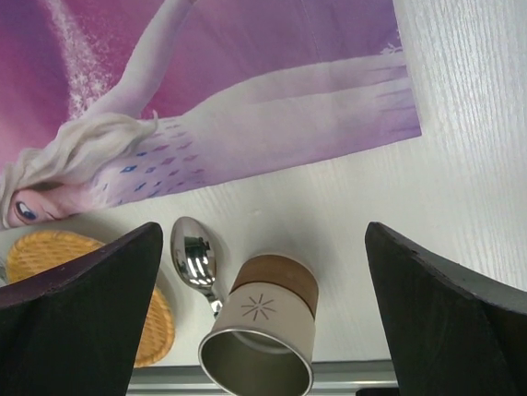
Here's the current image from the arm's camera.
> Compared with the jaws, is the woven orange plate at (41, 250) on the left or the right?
Hmm, left.
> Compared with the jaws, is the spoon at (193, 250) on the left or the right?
Hmm, left.
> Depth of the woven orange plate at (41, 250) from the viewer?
It's about 33.2 centimeters away.
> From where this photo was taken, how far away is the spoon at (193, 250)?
Somewhere near 30.0 centimeters.
